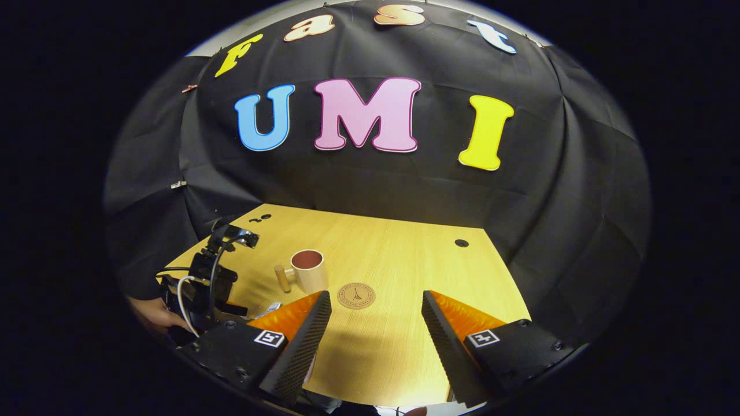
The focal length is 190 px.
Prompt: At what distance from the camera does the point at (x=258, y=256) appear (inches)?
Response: Approx. 19.5 inches

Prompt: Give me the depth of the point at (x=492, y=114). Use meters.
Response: Approx. 0.441 meters

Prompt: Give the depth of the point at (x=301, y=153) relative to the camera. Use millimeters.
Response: Approx. 644 millimeters

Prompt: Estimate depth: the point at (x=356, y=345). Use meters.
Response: Approx. 0.246 meters

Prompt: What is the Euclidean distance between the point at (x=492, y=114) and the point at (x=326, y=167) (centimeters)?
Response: Approx. 64.3 centimeters

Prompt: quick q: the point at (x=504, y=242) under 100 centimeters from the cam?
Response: Yes

